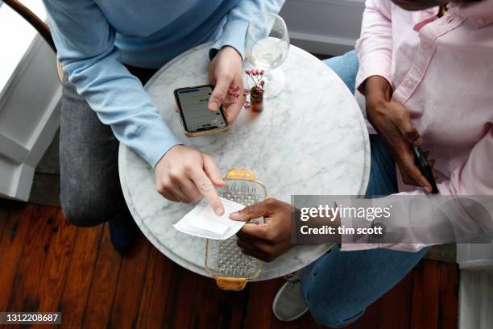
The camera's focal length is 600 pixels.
Operator: I'm curious how long the white paper receipt is. I need it in feet.
Robot: 0.4 ft.
Operator: Please check if the wine glass seen at column 268, row 50's width goes beyond 0.7 ft.
Robot: No.
Operator: Tell me if the white paper receipt would slide into a 0.2 ft opening without touching the sides.
Robot: No.
Operator: Range to the smartphone seen at column 199, row 111, in feet?
Robot: 4.1 ft.
